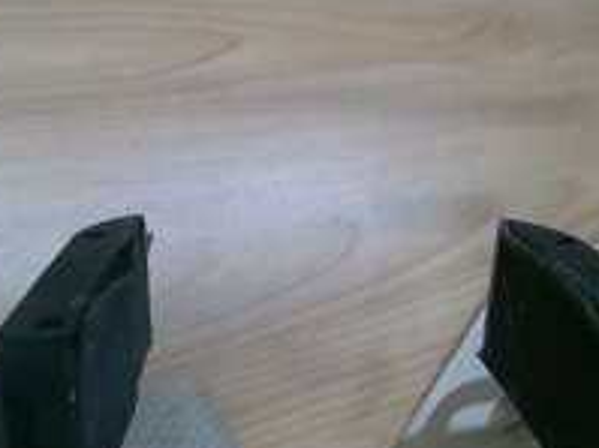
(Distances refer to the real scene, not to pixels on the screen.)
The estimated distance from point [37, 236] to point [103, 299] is 8cm.
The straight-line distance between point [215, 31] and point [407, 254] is 8cm.
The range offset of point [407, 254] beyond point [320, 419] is 3cm.
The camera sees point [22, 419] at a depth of 7cm.
